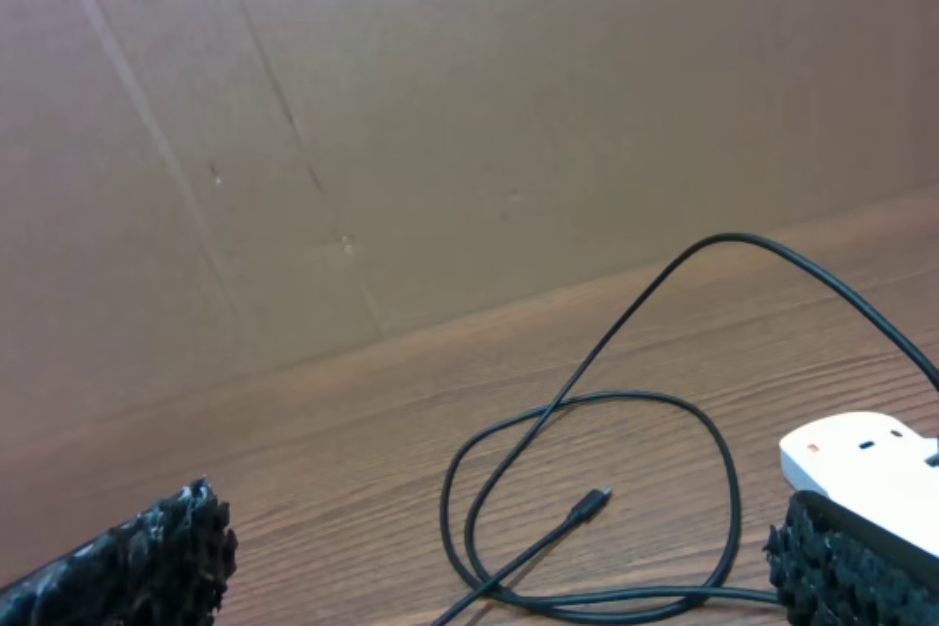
the white adapter L-R distance from jaws:
Right by 174 millimeters
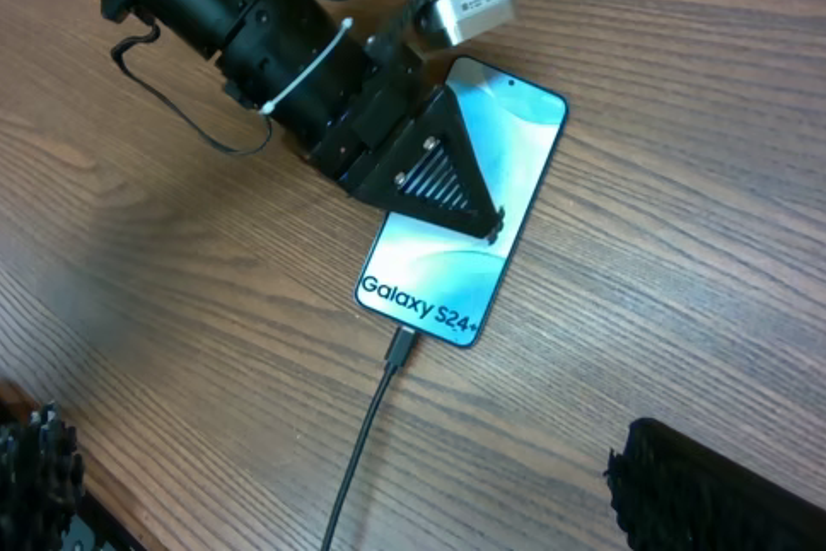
the phone L-R distance from jaws:
Right by 46 millimeters
